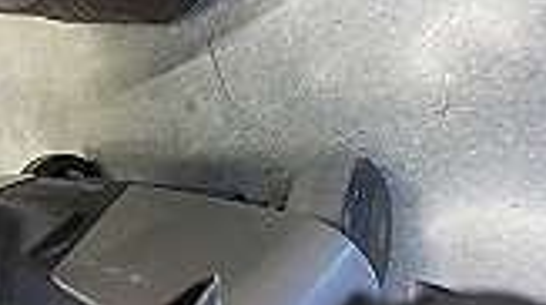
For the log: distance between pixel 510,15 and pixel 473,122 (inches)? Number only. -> 3.6
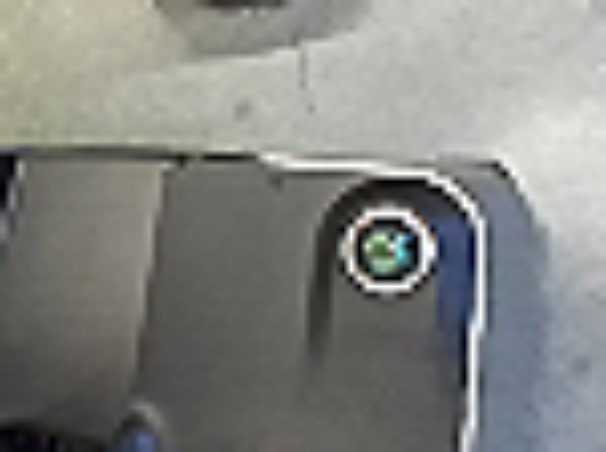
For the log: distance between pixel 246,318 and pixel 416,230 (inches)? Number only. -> 5.0
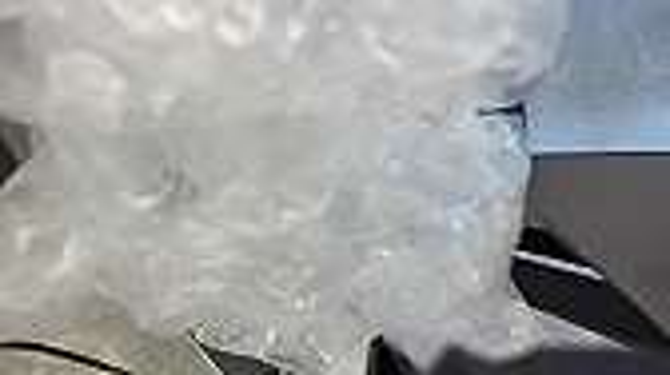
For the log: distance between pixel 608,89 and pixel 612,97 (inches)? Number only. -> 0.9
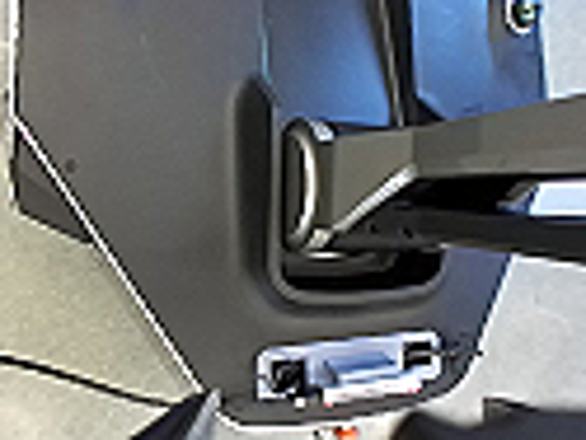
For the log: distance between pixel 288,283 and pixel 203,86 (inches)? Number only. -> 8.3
